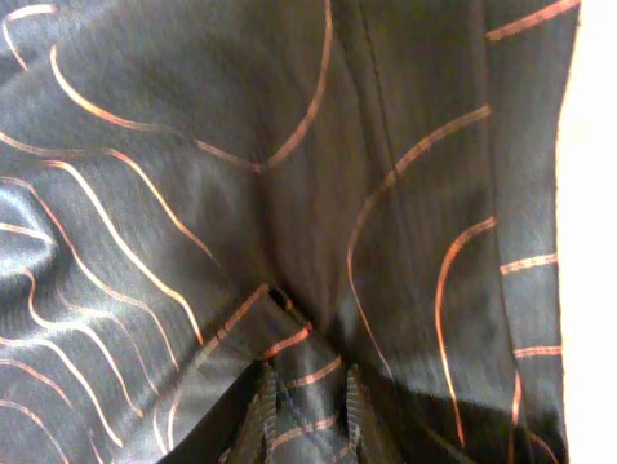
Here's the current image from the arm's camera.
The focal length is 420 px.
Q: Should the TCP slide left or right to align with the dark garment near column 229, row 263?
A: left
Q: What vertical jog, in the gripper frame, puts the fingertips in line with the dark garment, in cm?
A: up: 2.6
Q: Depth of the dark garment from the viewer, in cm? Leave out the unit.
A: 9.2
